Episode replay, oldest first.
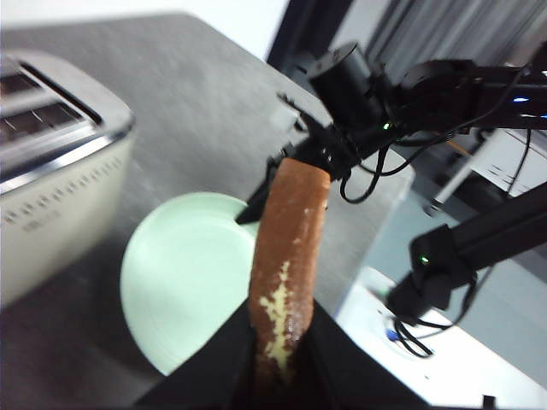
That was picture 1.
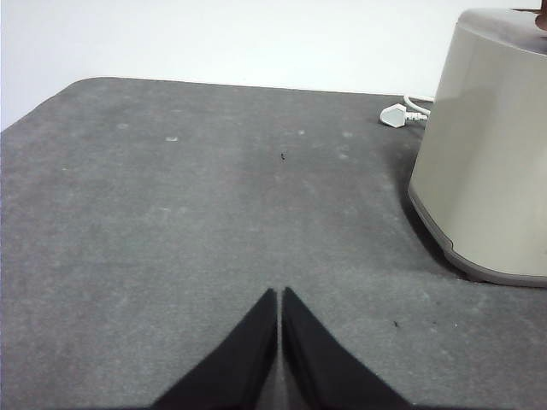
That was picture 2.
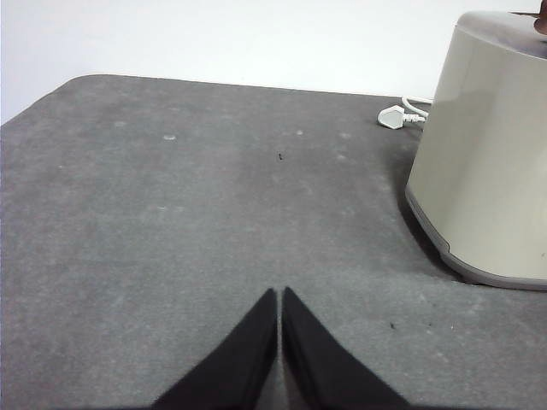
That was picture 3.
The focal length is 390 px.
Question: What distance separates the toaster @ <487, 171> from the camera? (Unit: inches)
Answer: 10.4 in

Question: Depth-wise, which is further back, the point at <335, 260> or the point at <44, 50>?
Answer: the point at <44, 50>

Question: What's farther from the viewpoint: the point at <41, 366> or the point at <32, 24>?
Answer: the point at <32, 24>

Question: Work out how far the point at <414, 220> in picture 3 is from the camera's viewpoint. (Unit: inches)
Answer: 15.1 in

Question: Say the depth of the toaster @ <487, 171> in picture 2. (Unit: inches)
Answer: 10.5 in

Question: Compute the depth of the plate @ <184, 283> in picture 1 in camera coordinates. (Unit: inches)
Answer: 16.3 in

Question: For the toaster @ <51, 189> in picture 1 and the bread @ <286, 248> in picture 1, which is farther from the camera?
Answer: the toaster

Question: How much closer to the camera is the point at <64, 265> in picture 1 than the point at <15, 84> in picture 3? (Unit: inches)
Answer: 10.5 in

